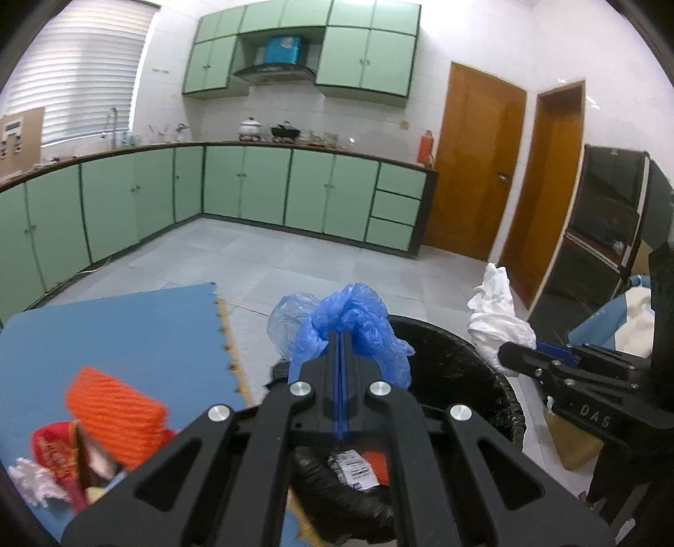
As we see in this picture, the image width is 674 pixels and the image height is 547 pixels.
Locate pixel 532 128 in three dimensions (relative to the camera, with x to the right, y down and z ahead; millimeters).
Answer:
(1984, -1514, 1766)

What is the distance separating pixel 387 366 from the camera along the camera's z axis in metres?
0.132

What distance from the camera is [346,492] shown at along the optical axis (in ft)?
0.543

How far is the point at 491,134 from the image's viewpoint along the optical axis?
6.585 ft

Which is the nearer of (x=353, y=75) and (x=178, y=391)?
(x=178, y=391)

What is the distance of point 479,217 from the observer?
2395 mm

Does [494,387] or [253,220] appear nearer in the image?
[494,387]

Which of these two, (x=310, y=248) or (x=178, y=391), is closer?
(x=178, y=391)

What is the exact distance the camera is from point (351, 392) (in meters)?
0.082

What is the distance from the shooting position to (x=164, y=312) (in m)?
0.353

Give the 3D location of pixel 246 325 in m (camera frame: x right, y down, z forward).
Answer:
(-0.426, 0.227, 1.118)

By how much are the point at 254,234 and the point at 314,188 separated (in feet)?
2.143

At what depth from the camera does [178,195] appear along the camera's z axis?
1.922 m

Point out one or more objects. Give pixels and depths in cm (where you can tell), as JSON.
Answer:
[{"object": "blue mat", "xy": [105, 332]}, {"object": "crumpled blue plastic bag", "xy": [349, 319], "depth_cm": 12.7}, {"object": "black-lined trash bin", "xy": [484, 378], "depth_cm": 33.7}, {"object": "white crumple", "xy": [31, 483]}, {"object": "red packet", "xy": [52, 456]}]

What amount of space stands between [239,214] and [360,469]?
2357 mm

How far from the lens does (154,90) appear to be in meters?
1.521

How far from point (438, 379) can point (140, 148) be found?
2.172m

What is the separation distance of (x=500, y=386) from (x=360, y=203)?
189.9 centimetres
